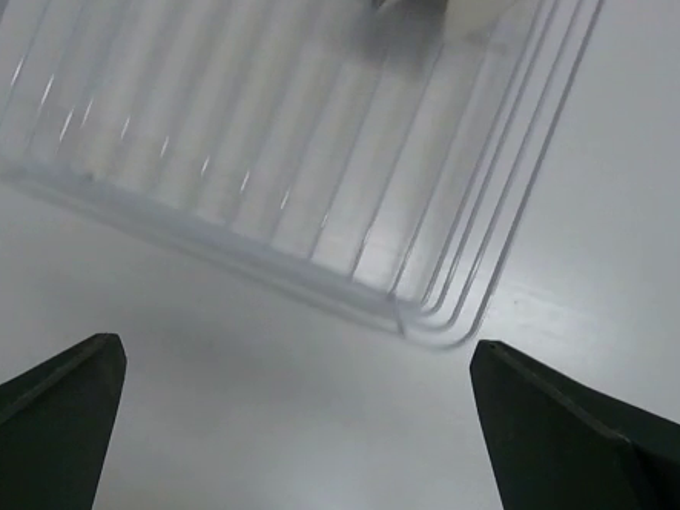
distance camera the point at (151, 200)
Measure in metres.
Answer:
0.424m.
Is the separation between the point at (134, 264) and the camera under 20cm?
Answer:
Nope.
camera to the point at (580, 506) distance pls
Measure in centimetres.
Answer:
9.5cm.
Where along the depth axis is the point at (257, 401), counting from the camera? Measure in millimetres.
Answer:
420mm.
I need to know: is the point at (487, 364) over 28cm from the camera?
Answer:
Nope.
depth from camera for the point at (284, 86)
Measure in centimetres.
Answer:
42.9cm.
